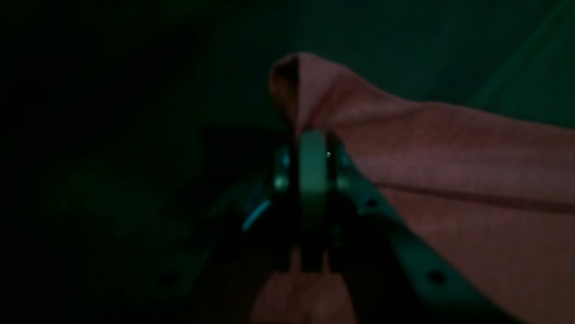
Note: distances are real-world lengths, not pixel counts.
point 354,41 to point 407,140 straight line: 7 cm.
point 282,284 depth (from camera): 18 cm.
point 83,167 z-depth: 17 cm.
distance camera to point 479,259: 19 cm.
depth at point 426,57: 20 cm.
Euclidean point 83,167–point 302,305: 13 cm.
